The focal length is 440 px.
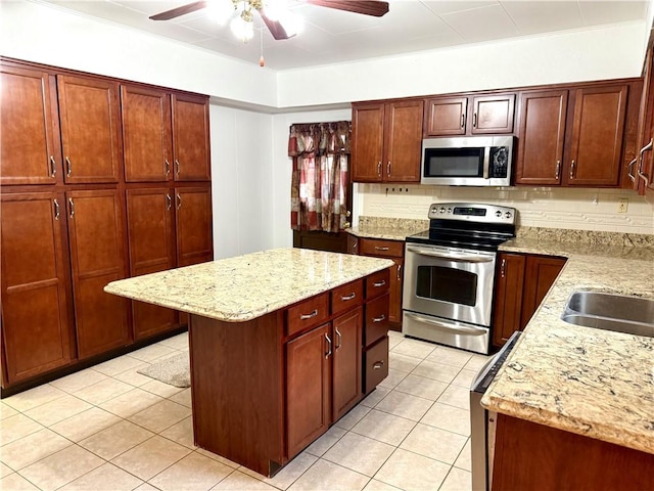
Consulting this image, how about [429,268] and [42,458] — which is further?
[429,268]

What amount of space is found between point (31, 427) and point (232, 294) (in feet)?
5.37

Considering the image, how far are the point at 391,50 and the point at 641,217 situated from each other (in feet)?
8.12

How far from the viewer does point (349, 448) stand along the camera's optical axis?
2.42 meters

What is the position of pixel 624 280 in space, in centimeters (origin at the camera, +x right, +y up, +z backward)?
(151, -18, -225)

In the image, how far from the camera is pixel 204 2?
2.09 m

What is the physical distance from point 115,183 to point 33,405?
162cm

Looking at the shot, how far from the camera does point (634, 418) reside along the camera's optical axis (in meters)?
0.94

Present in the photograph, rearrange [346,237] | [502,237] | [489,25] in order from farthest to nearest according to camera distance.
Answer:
[346,237] → [502,237] → [489,25]

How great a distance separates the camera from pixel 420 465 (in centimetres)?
227

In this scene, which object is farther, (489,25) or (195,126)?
(195,126)

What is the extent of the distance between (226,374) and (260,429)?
31 centimetres

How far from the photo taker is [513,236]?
154 inches

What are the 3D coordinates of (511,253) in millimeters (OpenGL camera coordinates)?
(1446, -60, -3475)

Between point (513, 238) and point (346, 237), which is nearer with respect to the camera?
point (513, 238)

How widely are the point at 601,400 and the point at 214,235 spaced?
4200mm

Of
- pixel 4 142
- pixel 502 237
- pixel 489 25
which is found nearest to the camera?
pixel 4 142

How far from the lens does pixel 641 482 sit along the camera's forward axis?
0.93 metres

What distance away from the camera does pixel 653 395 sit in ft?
3.46

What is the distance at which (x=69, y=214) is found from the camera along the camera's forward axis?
3.12 meters

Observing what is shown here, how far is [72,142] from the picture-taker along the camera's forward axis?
3.08 metres

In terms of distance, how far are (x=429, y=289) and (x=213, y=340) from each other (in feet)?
7.29

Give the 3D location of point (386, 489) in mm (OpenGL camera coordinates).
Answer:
(282, -1149, -2090)
